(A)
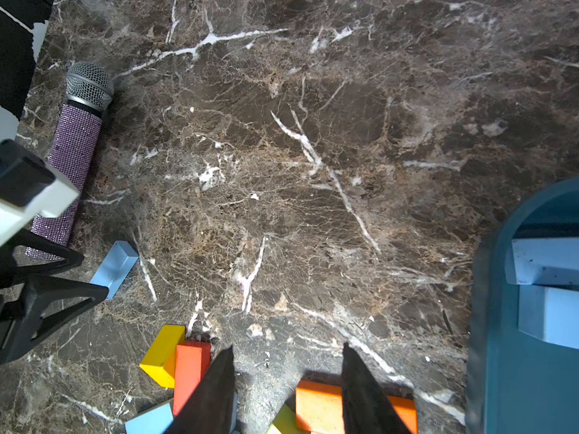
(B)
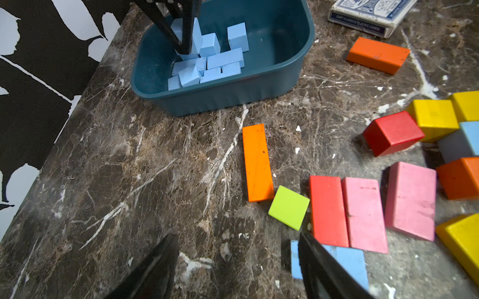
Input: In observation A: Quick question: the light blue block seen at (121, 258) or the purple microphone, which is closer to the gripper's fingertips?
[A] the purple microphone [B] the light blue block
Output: [B]
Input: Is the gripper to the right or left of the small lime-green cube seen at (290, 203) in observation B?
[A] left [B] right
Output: [A]
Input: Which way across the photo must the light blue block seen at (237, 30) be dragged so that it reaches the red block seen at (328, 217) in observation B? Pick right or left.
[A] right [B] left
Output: [A]
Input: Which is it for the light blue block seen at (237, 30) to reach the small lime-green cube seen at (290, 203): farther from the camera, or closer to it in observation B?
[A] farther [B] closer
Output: [B]
